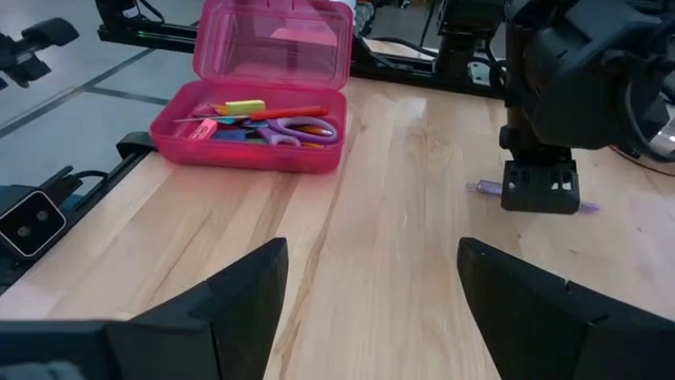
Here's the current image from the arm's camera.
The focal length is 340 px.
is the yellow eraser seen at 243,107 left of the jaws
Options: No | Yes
Yes
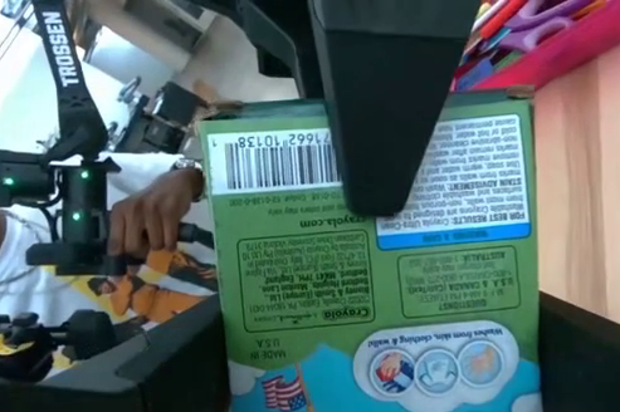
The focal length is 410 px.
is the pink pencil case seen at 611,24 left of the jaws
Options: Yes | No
No
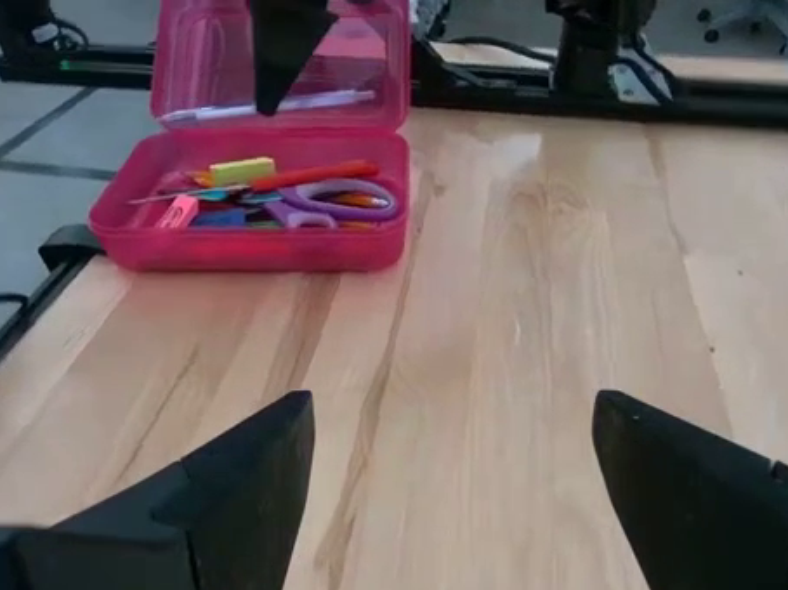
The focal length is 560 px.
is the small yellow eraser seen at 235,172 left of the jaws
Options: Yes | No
Yes
